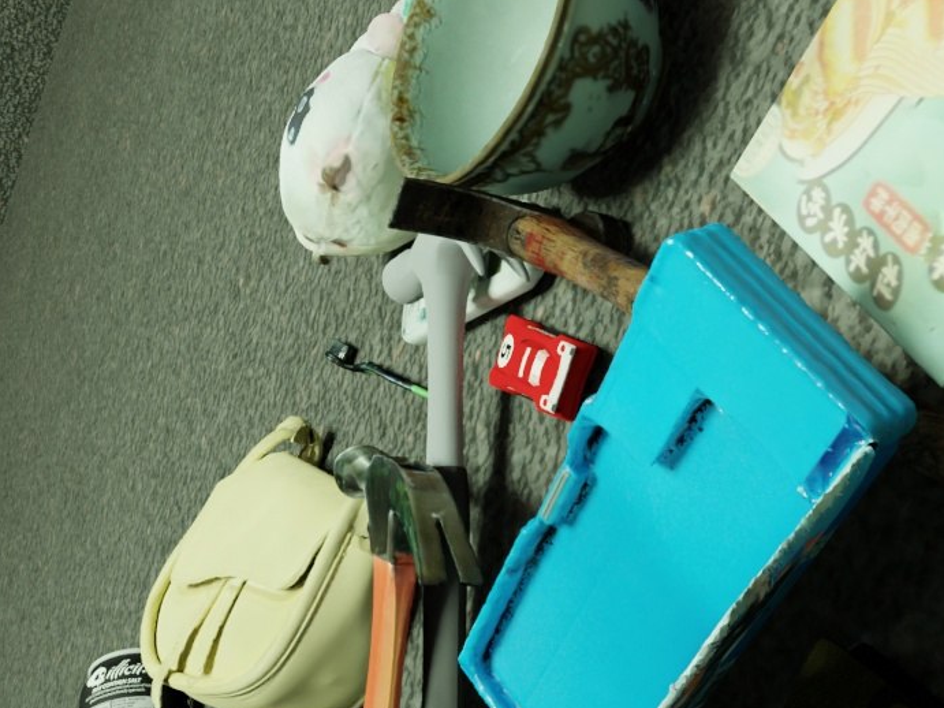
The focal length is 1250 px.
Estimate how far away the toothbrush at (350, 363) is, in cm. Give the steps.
Edges: (330, 346), (424, 398)
Actual size parallel to the image plane ≈ 6.7 cm
Apparent size = √((424 − 330)² + (398 − 346)²) = 107 px
Depth = focal length × actual size / apparent size = 1250 × 6.7 / 107 = 78.3 cm
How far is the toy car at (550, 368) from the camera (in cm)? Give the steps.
Edges: (497, 351), (587, 385)
Actual size parallel to the image plane ≈ 4.7 cm
Apparent size = √((587 − 497)² + (385 − 351)²) = 96 px
Depth = focal length × actual size / apparent size = 1250 × 4.7 / 96 = 61.2 cm
